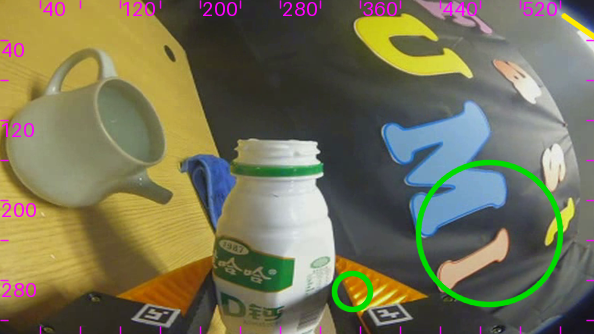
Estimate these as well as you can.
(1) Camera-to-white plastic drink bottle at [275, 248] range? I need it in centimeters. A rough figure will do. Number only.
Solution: 9
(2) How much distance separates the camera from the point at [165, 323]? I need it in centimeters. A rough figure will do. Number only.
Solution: 5
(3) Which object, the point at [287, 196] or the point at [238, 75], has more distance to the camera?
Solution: point at [238, 75]
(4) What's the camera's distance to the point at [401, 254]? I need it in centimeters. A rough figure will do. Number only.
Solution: 53
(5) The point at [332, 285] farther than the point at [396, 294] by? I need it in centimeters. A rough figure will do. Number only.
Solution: 2
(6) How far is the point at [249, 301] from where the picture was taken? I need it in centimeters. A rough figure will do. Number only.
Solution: 9
